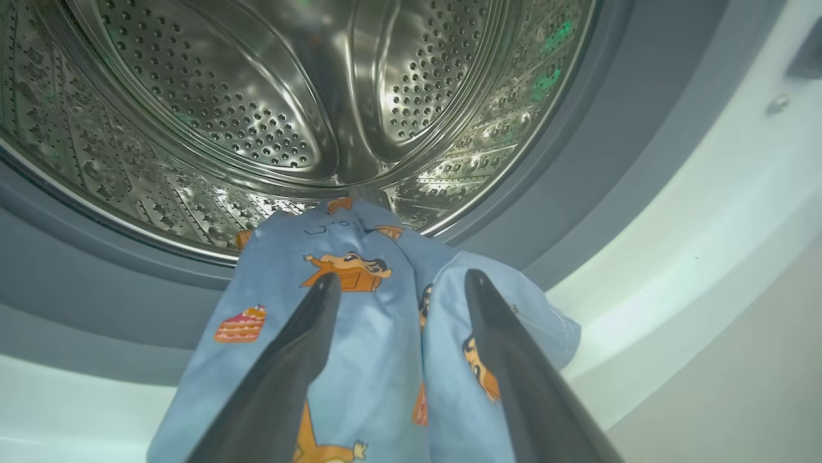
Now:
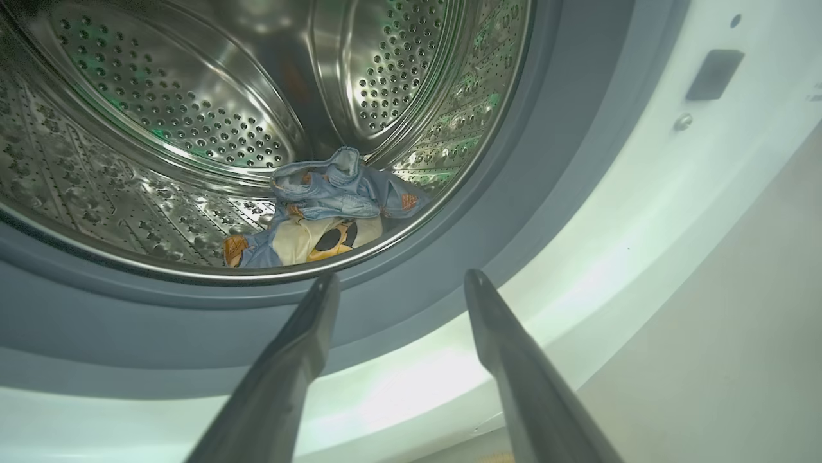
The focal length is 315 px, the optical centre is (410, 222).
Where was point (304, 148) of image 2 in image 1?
[330, 150]
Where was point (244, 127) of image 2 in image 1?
[273, 124]
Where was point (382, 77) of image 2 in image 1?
[416, 85]
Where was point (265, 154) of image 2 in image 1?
[291, 153]
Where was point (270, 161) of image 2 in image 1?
[295, 160]
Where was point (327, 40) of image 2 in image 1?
[366, 41]
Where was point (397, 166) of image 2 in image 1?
[423, 175]
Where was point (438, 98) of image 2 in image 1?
[472, 108]
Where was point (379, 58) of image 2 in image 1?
[414, 65]
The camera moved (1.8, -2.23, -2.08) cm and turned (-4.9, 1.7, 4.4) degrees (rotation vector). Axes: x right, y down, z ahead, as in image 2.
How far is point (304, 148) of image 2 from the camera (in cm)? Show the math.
Same point in image 1: (330, 150)
Lens distortion: small
Corrected for the turn = (330, 150) rotated by (4.9, -1.7, -4.4) degrees = (311, 127)
Parallax in y = 127 - 148 = -21 px
Pixels from centre = 127 - 222 = -95 px
Depth = (focal length * move down - pixels from centre * move ahead) / parallax = (315 * (-2.23) - (-95) * (-2.08)) / (-21) = (-702.45 - 197.6) / (-21) = -900.05 / (-21) = 42.9 cm
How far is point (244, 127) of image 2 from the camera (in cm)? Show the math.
Same point in image 1: (273, 124)
Lens distortion: small
Corrected for the turn = (273, 124) rotated by (4.9, -1.7, -4.4) degrees = (249, 104)
Parallax in y = 104 - 127 = -23 px
Pixels from centre = 104 - 222 = -118 px
Depth = (focal length * move down - pixels from centre * move ahead) / parallax = (315 * (-2.23) - (-118) * (-2.08)) / (-23) = (-702.45 - 245.44) / (-23) = -947.89 / (-23) = 41.2 cm
